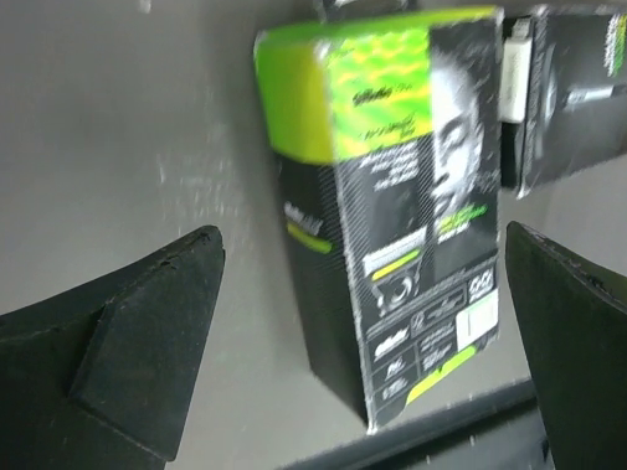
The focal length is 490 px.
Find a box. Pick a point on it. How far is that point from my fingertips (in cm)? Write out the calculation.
Where the fingertips would meet: at (362, 235), depth ≈ 14.9 cm
Box: at (589, 72), depth ≈ 27.3 cm
Forward = object depth − fingertip depth = 27.3 − 14.9 = 12.4 cm
Right of the fingertips ≈ 13.0 cm
Down from the fingertips ≈ -7.6 cm
Distance = √(forward² + right² + down²) = √(12.4² + 13.0² + (-7.6)²) = 19.5 cm
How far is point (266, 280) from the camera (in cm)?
23.5
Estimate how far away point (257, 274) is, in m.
0.23
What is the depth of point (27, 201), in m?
0.17
